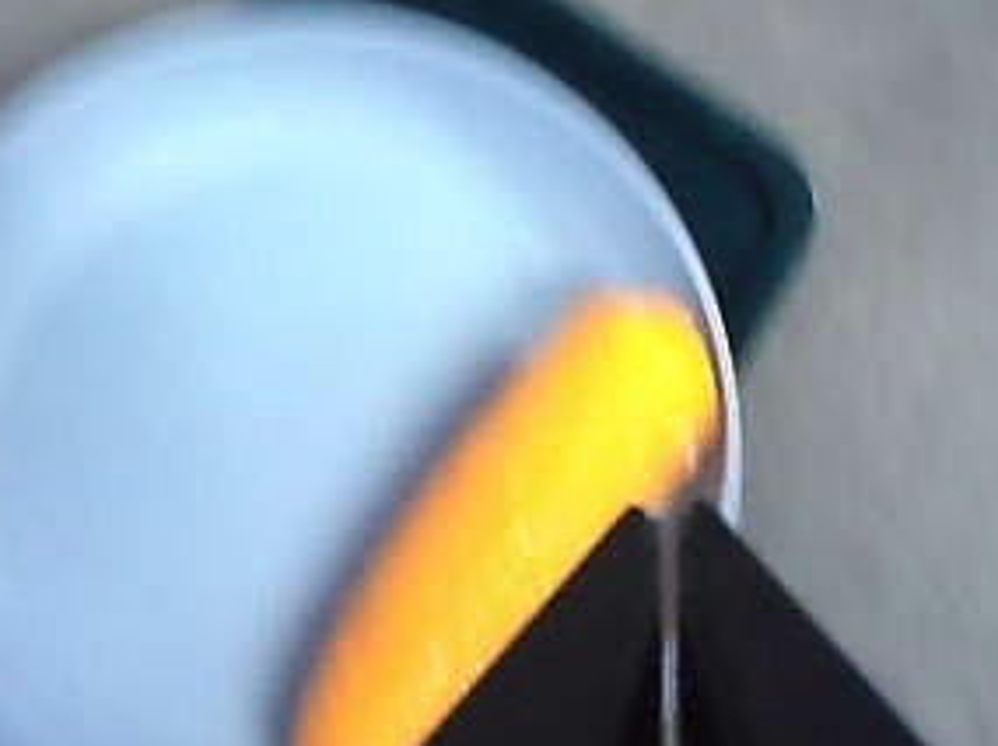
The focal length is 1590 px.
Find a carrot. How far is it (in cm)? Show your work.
Position in the image: (600, 425)
Edges: (295, 730), (696, 329)
Span in pixels = √((696 - 295)² + (730 - 329)²) = 567 px
True span ≈ 12.9 cm
Distance from the camera = focal length · true span / span in pixels = 1590 · 12.9 / 567 = 36.2 cm
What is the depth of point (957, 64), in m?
0.493
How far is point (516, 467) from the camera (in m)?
0.367
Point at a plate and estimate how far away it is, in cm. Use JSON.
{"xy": [211, 285], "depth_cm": 40.5}
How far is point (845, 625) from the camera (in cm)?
41.6
